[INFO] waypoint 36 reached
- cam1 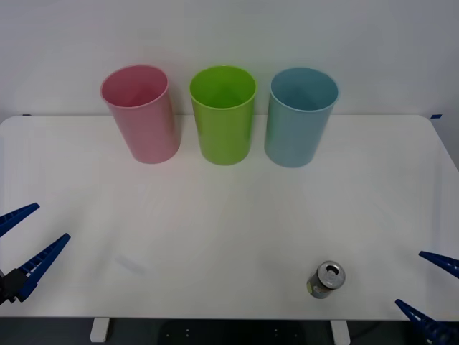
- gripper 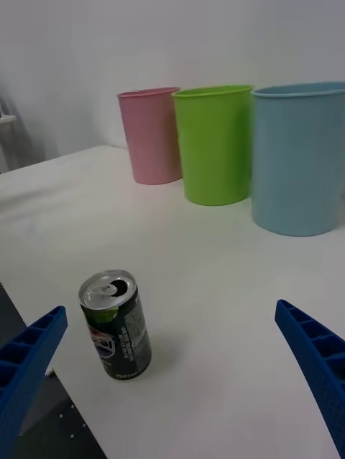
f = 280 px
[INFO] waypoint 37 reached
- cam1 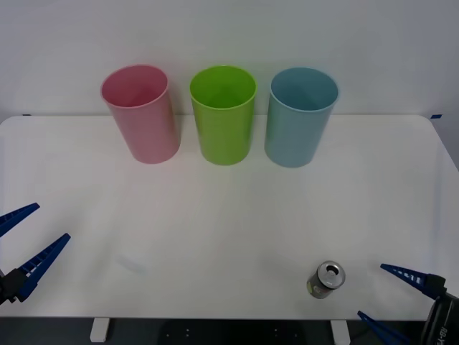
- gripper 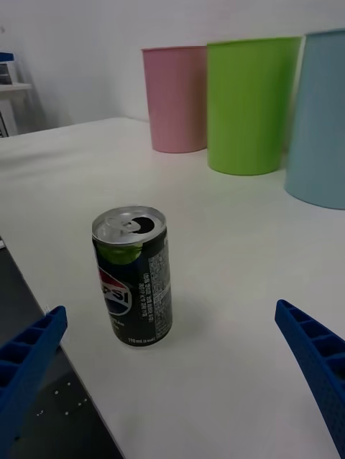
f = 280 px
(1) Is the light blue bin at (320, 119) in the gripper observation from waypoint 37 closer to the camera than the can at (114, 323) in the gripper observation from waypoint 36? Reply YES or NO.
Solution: NO.
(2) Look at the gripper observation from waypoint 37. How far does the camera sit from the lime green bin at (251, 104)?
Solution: Roughly 48.1 centimeters.
